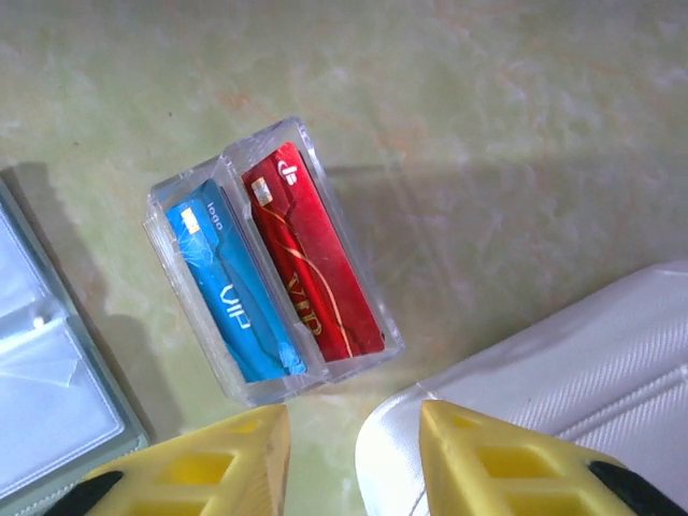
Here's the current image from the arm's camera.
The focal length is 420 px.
the white box at 560,375 ↔ the blue card at 231,288 distance: 146 mm
d(the red card at 312,268, the surface at 6,378): 153 mm
the white box at 560,375 depth (from camera): 176 mm
